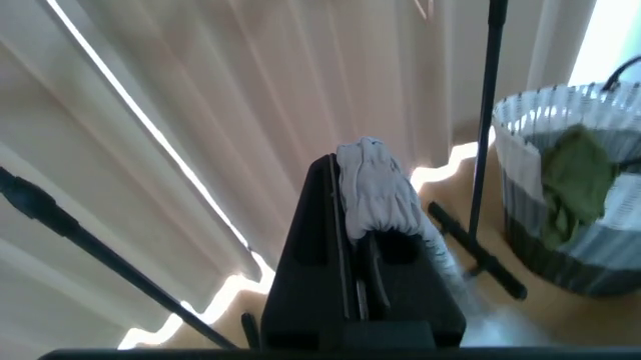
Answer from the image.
The distance from the camera to the spot at pixel column 50, row 298 comes out to 83.7cm.
Between the spot at pixel column 198, row 210 and the spot at pixel column 222, row 290, the object deeper in the scene is the spot at pixel column 222, row 290.
From the camera's viewpoint, the closer of the spot at pixel column 509, row 117 and the spot at pixel column 450, row 142 is the spot at pixel column 509, row 117.
The real-world distance between the spot at pixel column 198, row 210 and the spot at pixel column 450, row 142 is approximately 85.3cm.
Measured from the camera, the spot at pixel column 587, row 268 is 76.1cm away.
The spot at pixel column 41, row 254 appears at a camera distance of 73.6cm.
